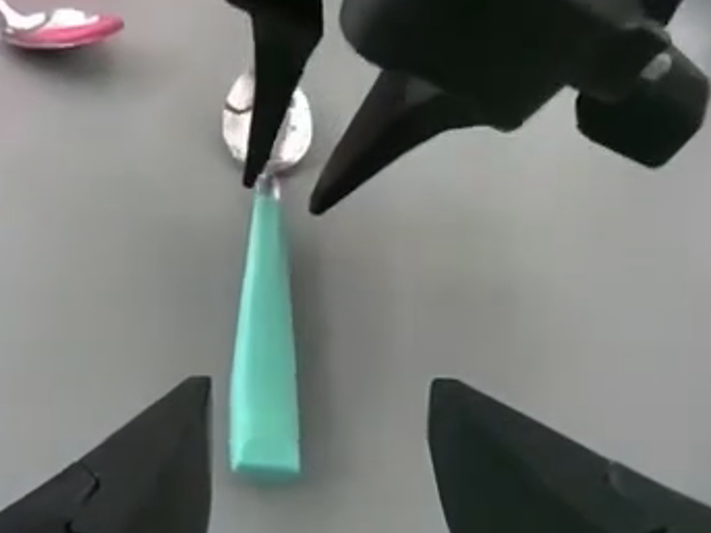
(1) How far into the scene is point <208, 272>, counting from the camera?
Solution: 22.7 centimetres
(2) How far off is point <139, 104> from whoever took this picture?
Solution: 28.0 centimetres
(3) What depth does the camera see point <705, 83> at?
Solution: 19.8 centimetres
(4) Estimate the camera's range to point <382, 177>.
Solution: 29.4 centimetres
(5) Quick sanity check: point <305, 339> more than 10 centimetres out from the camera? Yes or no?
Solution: Yes
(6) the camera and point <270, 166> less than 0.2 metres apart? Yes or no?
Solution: No
